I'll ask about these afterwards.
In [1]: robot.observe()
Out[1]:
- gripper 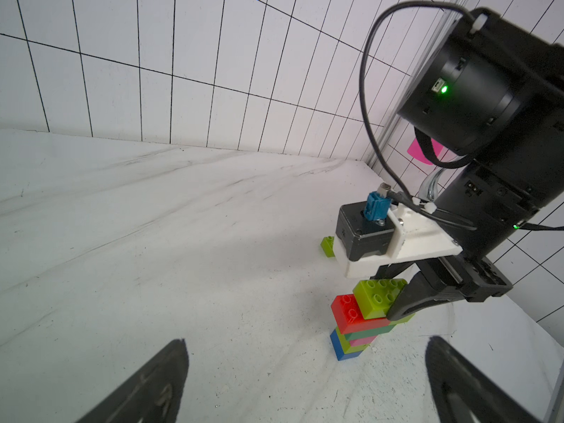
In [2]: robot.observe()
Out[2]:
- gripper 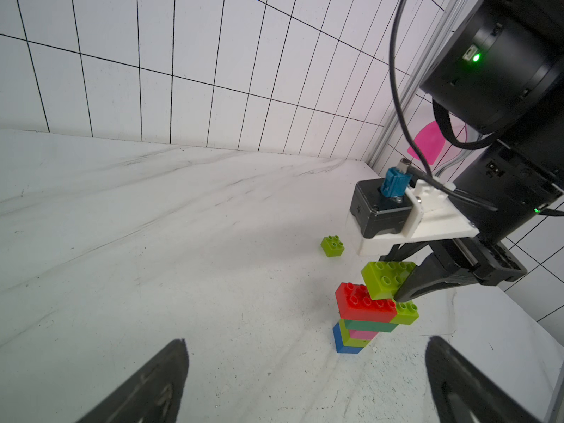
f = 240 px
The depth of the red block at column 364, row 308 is 24.3 cm.
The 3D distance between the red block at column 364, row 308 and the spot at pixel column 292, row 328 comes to 10.6 cm.
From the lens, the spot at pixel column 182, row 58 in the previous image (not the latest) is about 46.4 cm away.
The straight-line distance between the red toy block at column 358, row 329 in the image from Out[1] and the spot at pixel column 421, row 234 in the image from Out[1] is 12.9 cm.
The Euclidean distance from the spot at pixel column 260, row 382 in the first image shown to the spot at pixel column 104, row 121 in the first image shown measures 50.3 cm.
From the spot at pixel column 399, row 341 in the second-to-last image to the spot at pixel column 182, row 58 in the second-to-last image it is 59.0 cm.
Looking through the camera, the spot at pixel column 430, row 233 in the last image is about 16.1 cm away.
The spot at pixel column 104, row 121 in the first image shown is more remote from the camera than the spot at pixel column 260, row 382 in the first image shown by 22.5 cm.
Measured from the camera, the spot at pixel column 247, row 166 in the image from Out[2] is 55.1 cm away.
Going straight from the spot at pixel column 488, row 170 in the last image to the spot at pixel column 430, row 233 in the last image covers 7.0 cm.
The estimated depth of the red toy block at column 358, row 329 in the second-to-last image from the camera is 24.9 cm.
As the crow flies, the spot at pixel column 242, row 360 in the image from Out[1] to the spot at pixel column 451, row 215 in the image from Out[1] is 24.6 cm.
